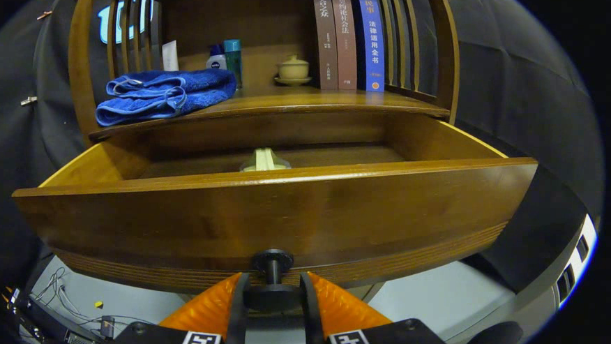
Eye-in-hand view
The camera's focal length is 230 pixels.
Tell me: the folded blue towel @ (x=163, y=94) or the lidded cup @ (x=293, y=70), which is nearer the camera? The folded blue towel.
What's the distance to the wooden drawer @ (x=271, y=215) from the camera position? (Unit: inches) Around 4.9 inches.
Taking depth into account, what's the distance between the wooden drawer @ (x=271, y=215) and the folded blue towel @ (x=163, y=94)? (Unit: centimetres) Around 23.5 centimetres.
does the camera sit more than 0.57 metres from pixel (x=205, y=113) No.
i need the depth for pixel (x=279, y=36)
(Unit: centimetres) Around 48.0 centimetres.
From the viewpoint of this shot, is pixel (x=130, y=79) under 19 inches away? Yes.
